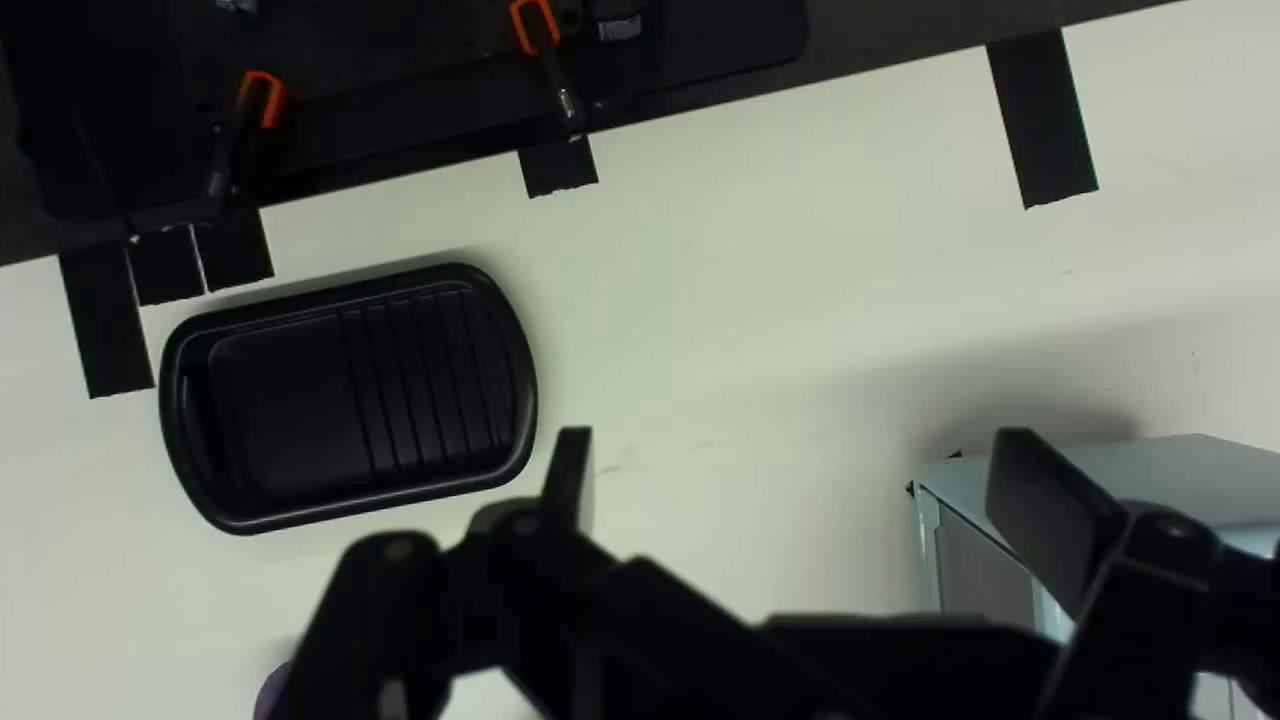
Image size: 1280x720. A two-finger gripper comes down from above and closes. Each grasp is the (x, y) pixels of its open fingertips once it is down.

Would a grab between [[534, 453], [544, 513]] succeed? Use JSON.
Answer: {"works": false, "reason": "finger_hits_object"}

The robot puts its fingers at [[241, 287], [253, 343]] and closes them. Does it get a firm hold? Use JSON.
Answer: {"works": false, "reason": "off_balance"}

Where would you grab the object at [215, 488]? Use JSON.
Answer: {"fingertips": [[373, 465], [385, 519]]}

